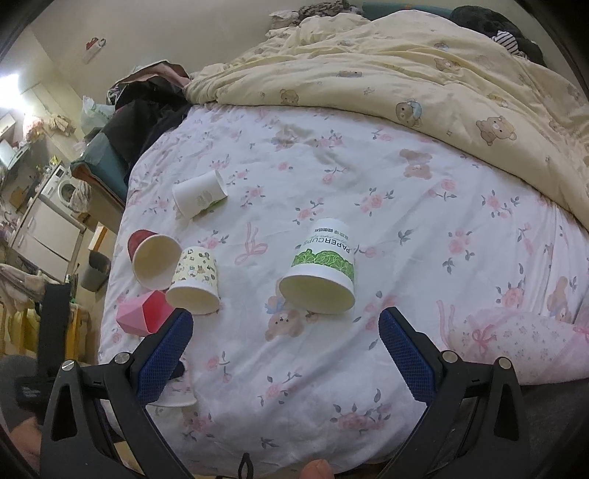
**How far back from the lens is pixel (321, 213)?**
Roughly 30.0 cm.

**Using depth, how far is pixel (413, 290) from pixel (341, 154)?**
Roughly 23.8 cm.

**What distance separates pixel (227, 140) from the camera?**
Roughly 49.8 cm.

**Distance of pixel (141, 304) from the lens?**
Roughly 23.6 cm.

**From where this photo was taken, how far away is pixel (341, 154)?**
Roughly 33.6 cm.

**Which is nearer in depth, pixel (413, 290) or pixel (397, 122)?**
Pixel (413, 290).

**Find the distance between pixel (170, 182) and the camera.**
Roughly 47.7 cm.

